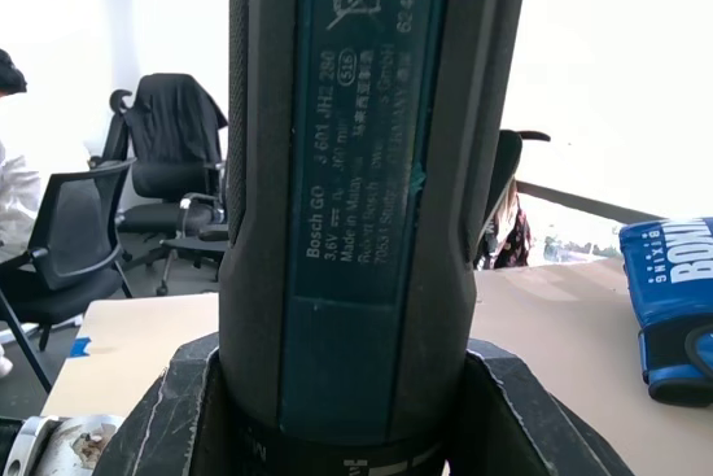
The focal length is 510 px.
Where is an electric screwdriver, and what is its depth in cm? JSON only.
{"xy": [363, 139], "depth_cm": 5.8}
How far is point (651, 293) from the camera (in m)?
0.511
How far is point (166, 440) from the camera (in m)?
0.061
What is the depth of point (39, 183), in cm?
141.3
